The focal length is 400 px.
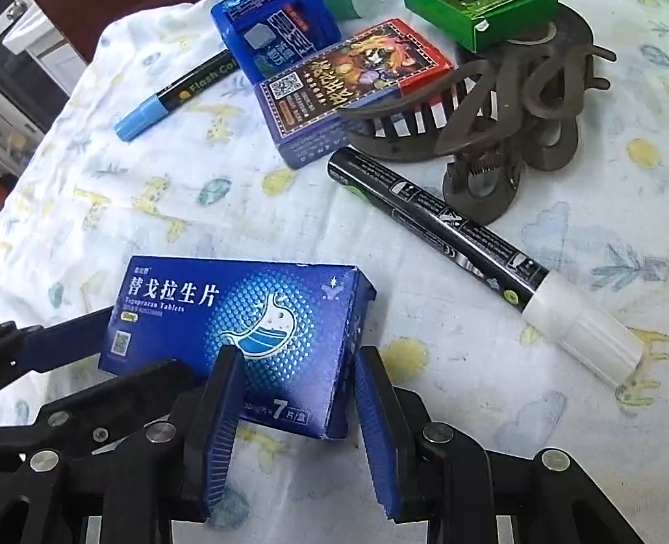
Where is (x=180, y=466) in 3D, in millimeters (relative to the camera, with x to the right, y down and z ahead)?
(-31, 40, 71)

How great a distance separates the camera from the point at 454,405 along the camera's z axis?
11.4 cm

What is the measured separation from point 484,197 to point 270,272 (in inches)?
3.10

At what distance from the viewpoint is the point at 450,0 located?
0.469 ft

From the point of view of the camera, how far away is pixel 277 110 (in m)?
0.17

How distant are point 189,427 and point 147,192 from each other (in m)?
0.16

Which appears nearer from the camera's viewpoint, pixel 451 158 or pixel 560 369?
pixel 560 369

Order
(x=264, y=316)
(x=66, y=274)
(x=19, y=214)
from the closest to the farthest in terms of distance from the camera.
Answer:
(x=264, y=316), (x=66, y=274), (x=19, y=214)

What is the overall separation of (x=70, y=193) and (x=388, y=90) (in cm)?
23.0

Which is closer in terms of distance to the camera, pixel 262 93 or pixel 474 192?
pixel 474 192

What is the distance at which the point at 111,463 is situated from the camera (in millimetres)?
69

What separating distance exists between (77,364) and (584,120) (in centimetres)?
26.3

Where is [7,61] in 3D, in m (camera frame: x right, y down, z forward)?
(-1.494, -0.968, 1.191)

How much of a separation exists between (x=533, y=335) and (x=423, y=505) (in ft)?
0.23

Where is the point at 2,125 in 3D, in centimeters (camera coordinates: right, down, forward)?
(-173.1, -76.1, 145.7)

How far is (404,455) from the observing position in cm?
7.4

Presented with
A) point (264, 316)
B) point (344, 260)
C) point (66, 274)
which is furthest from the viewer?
point (66, 274)

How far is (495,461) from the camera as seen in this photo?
0.08 metres

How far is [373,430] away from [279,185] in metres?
0.12

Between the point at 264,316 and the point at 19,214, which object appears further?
the point at 19,214

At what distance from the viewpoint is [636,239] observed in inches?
4.50

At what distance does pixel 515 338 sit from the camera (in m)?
0.12

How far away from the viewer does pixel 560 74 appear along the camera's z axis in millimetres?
118
